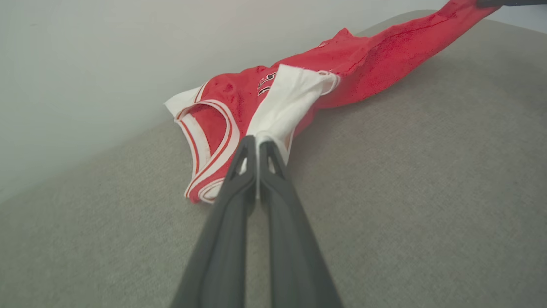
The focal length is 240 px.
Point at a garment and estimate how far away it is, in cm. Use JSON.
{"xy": [226, 101], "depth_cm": 35.6}
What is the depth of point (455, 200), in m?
0.219
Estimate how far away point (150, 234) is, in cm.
23.5
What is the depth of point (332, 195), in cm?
23.8
